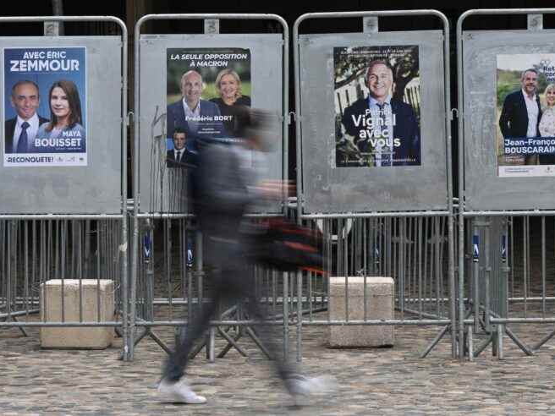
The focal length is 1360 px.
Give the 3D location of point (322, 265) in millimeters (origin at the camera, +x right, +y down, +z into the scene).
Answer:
(266, 336, 7978)

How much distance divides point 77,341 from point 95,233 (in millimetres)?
1795

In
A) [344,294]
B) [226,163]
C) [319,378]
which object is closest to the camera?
[226,163]

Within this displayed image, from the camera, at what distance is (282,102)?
1023 cm

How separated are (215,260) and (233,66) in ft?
9.33

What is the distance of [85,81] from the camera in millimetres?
10287

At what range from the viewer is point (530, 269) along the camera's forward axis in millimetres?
17613

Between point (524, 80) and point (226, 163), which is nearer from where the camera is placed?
point (226, 163)

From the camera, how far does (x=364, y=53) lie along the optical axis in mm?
10195

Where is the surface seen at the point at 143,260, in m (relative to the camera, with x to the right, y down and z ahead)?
(-1.13, 0.44, 11.46)

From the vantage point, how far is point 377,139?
10225mm

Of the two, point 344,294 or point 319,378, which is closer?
point 319,378

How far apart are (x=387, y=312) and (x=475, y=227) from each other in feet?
3.38

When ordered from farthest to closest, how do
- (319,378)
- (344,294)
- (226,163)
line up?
(344,294), (319,378), (226,163)

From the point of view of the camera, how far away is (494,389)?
8.89 meters

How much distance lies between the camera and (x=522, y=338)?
11270 mm

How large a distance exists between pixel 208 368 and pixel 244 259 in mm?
2356

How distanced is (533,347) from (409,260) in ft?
5.49

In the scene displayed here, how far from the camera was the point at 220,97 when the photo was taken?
402 inches

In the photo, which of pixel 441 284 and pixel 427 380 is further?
pixel 441 284

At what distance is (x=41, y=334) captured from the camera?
1114cm

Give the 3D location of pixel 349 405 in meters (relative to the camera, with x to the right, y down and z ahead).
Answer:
(0.44, 1.21, 8.32)

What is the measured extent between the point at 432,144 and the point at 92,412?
3.54 metres
